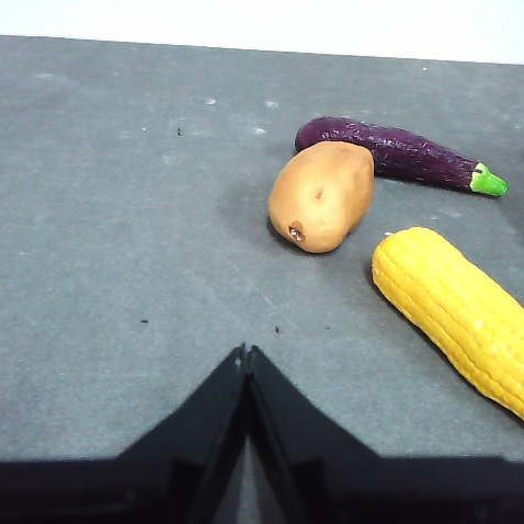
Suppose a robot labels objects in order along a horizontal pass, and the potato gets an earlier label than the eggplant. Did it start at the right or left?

left

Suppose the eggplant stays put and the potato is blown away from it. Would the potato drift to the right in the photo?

no

